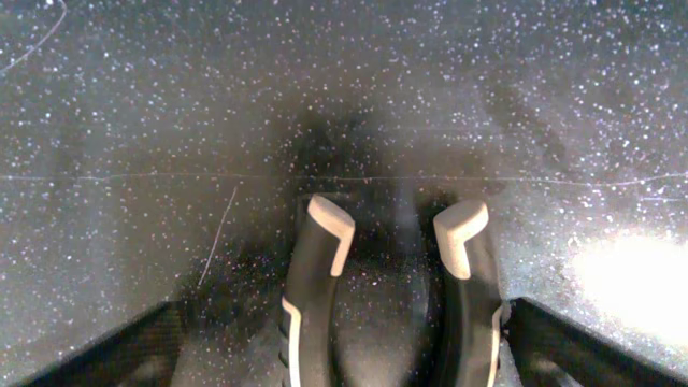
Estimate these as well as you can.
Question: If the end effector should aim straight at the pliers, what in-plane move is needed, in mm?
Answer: It needs 5 mm to the left and 19 mm up.

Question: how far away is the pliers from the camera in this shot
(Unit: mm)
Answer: 81 mm, roughly.

